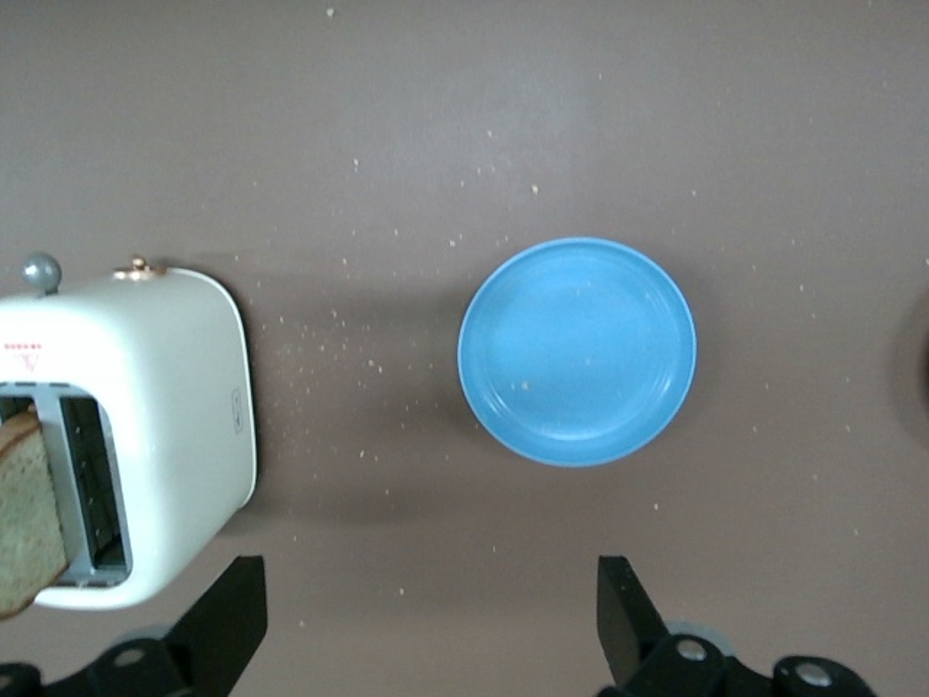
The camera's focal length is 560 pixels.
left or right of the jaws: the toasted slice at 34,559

Left.

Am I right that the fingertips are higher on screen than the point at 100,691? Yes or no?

Yes.

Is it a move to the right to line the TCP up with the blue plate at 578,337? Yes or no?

Yes.

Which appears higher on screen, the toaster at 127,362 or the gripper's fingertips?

The toaster at 127,362.

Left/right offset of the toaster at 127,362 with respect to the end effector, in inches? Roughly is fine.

Left 8 inches.

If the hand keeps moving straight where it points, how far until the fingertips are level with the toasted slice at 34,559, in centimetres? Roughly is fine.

18 centimetres.

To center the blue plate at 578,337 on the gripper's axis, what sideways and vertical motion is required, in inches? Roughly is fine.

Right 4 inches, then up 2 inches.

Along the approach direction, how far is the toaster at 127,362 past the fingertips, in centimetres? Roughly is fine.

19 centimetres.

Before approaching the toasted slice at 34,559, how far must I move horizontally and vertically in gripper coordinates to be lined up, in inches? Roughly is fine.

Left 11 inches, then down 3 inches.

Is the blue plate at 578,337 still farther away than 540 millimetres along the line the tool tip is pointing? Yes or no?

No.

